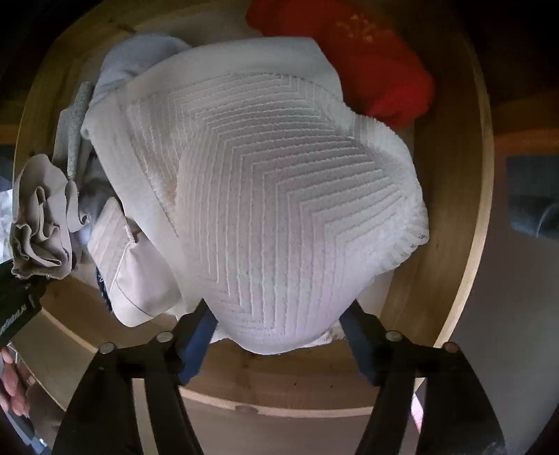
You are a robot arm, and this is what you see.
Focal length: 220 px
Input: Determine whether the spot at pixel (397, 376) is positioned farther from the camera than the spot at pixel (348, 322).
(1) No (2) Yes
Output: 1
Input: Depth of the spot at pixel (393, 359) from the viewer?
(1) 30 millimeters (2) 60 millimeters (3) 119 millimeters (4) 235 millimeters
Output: 2
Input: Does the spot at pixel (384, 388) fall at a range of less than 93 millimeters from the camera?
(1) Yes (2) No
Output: 1
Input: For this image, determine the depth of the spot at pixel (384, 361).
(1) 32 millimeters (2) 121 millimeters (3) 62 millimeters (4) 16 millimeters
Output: 3
